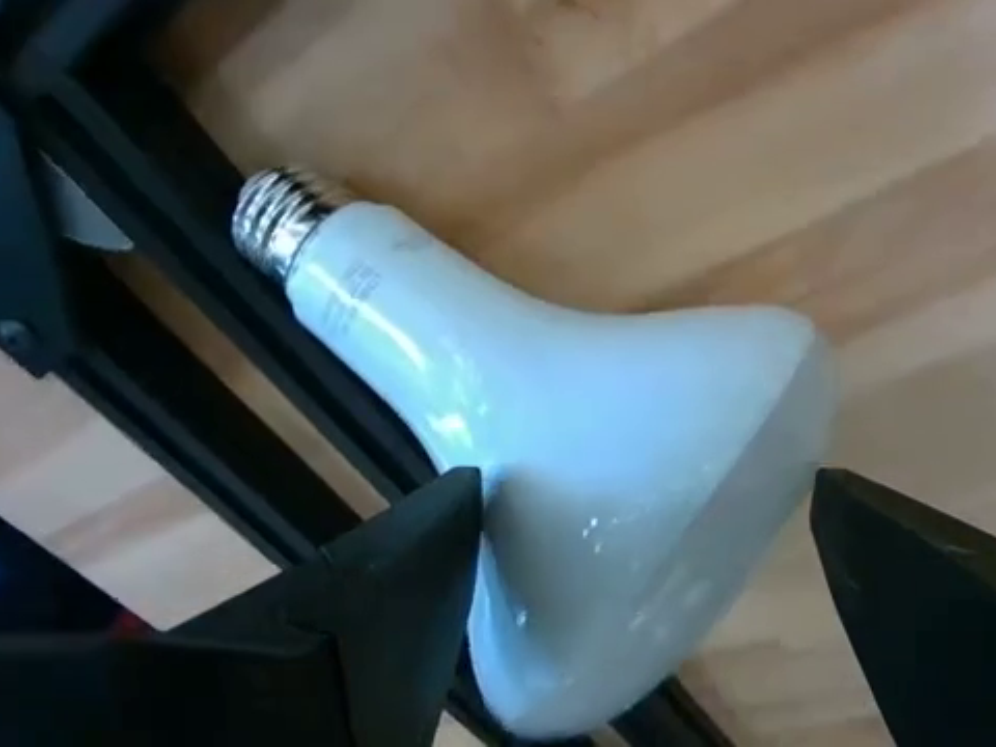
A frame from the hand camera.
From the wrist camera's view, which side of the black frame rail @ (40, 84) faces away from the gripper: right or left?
left
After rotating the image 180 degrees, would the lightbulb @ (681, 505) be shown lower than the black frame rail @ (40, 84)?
no
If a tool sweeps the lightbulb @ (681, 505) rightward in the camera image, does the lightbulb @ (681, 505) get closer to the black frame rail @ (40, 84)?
no
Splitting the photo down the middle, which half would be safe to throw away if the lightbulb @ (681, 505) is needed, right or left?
left
